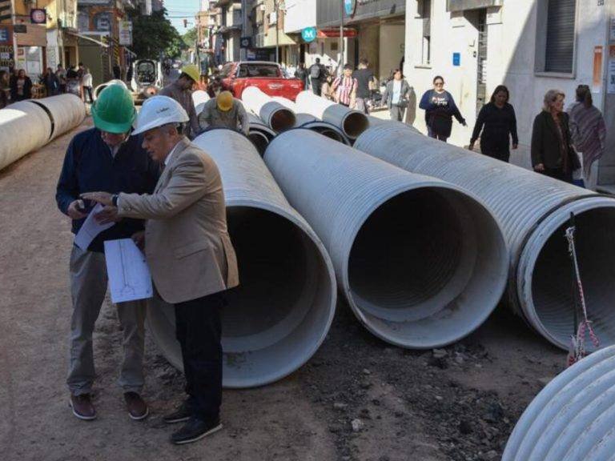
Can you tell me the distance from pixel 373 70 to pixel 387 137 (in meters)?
27.5

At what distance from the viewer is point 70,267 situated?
5273mm

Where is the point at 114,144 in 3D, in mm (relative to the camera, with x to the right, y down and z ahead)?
(-1080, -483, 5143)

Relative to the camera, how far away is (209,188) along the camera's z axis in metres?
4.80

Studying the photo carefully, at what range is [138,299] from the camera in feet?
17.0

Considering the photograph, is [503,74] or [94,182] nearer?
[94,182]

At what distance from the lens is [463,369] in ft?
20.4

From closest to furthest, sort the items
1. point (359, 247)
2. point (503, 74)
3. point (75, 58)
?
point (359, 247) < point (503, 74) < point (75, 58)

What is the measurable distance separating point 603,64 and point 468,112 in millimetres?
7419

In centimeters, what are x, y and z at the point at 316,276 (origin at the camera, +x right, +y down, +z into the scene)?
(6, 33, 651)

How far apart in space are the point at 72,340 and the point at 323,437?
155 cm

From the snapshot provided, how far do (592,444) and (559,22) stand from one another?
14597 millimetres

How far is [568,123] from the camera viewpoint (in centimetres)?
1058

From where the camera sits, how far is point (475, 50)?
67.2 feet

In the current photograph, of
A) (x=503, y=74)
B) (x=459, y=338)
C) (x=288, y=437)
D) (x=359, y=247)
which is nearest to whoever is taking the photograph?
(x=288, y=437)

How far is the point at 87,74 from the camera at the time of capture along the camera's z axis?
41.3 metres

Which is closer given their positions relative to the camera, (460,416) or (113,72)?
(460,416)

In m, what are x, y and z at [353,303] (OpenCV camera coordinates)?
(0.32, 0.50, 6.35)

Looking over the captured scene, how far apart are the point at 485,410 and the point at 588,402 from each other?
2696 millimetres

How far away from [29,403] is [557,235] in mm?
4442

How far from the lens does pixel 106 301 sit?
8.07 metres

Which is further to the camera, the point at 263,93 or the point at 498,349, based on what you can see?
the point at 263,93

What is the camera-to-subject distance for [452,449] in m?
4.90
